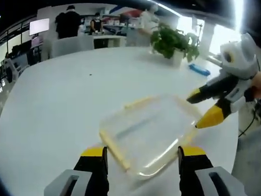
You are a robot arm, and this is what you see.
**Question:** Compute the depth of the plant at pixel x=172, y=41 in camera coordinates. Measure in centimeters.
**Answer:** Somewhere near 54.8 cm.

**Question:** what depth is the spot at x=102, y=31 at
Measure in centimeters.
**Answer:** 294.6 cm or so.

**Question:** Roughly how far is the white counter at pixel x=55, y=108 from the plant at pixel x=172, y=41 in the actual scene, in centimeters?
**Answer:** I get 68.2 cm.

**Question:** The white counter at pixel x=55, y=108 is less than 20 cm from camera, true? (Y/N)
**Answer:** N

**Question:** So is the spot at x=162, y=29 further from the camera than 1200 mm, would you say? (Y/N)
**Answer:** N

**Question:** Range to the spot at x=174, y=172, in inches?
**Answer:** I'd estimate 5.6 in.

